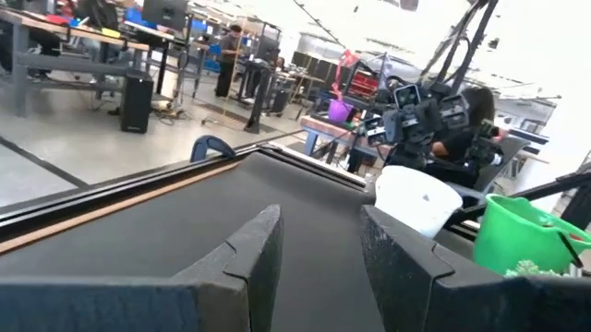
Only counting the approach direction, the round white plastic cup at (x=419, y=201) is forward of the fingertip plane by 34.6 centimetres.
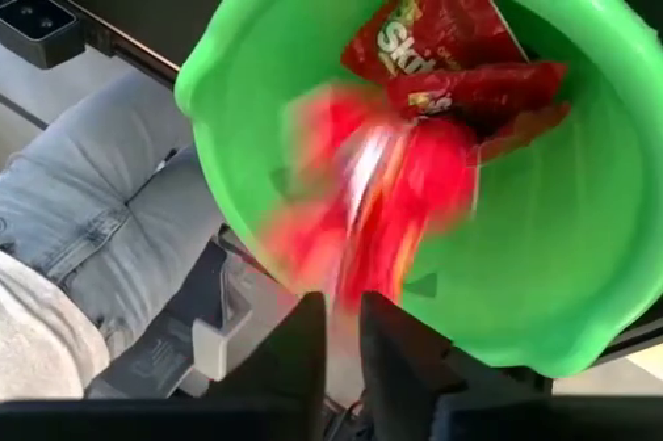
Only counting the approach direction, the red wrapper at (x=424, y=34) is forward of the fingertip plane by 11.3 centimetres.
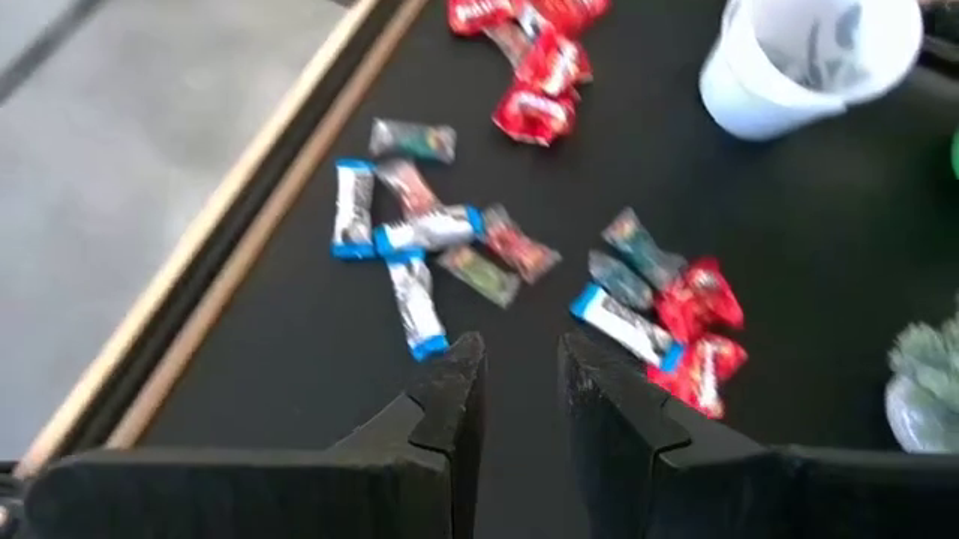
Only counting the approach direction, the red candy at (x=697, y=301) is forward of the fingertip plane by 28.7 centimetres.
